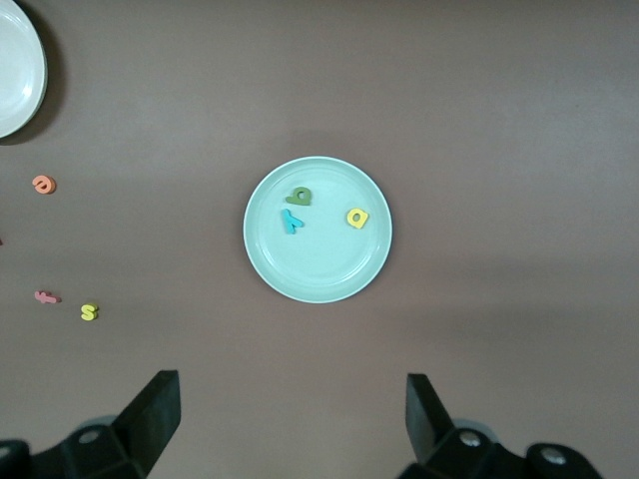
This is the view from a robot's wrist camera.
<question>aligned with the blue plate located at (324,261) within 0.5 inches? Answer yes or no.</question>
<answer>no</answer>
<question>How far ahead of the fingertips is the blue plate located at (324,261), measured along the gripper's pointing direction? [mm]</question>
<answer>381 millimetres</answer>
